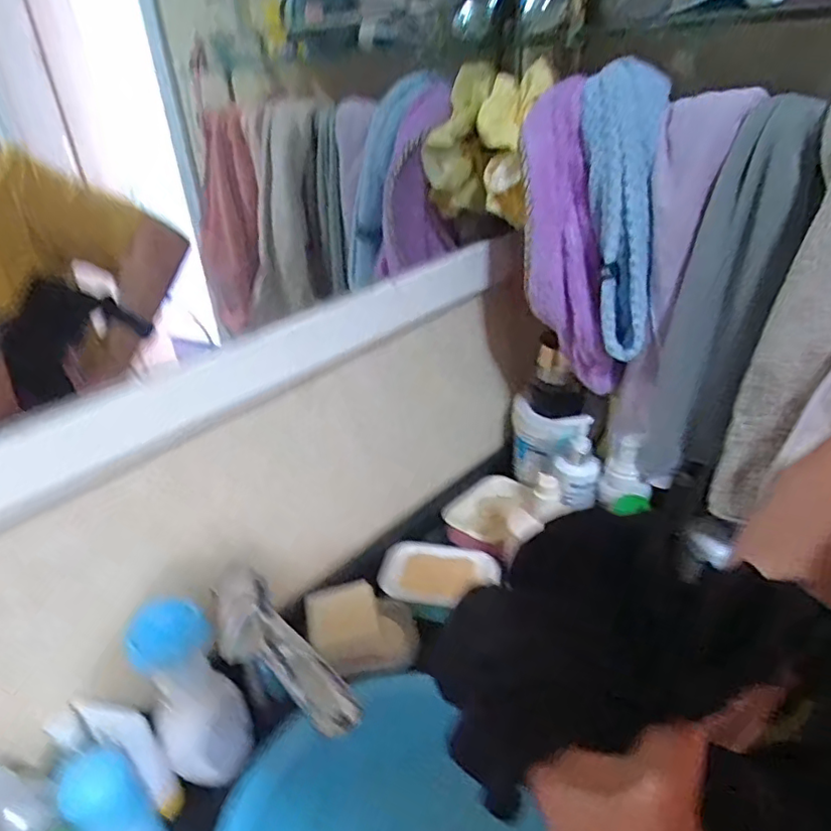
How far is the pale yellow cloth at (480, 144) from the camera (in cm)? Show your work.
Edge pixels: (542, 56), (508, 224)
True span ≈ 17.5 cm
Span in pixels = √((542 - 508)² + (224 - 56)²) = 171 px
Focal length ≈ 600 px
Depth = focal length × true span / span in pixels = 600 × 17.5 / 171 = 61.4 cm
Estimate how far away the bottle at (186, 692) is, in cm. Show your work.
Edge pixels: (151, 602), (230, 784)
True span ≈ 17.9 cm
Span in pixels = √((230 - 151)² + (784 - 602)²) = 198 px
Depth = focal length × true span / span in pixels = 600 × 17.9 / 198 = 54.2 cm
